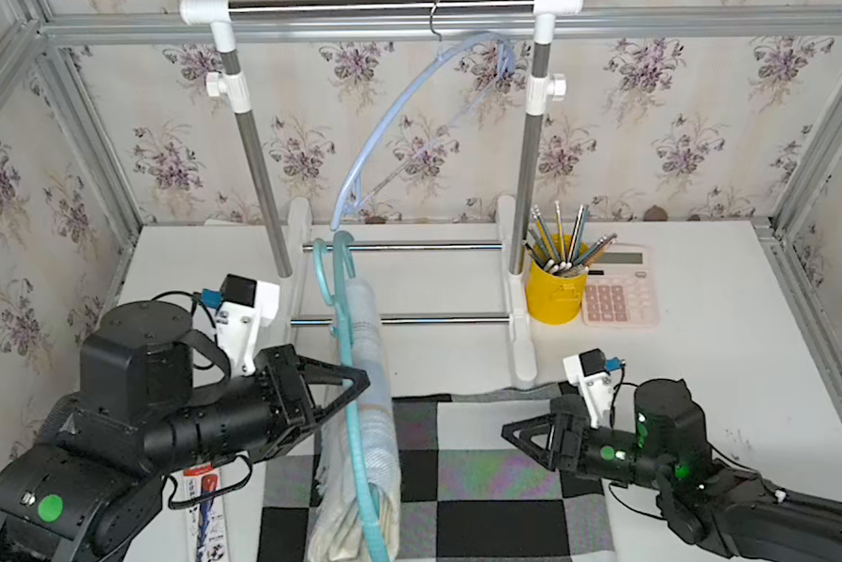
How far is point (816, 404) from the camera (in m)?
1.017
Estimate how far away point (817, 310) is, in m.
1.172
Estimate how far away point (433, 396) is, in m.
0.993
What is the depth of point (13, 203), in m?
0.939
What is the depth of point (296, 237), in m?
1.158
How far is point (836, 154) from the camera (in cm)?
113.2
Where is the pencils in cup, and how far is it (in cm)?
(557, 251), 106.5 cm
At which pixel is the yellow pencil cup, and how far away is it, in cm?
(550, 298), 103.7 cm
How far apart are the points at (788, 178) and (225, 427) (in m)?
1.095
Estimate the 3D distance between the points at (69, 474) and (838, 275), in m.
1.153
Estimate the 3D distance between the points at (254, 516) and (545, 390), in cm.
43.7
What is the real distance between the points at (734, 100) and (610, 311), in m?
0.392
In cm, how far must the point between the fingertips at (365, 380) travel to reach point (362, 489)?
9.1
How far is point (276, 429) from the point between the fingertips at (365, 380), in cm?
10.4
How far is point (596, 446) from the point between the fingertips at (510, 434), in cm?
11.5
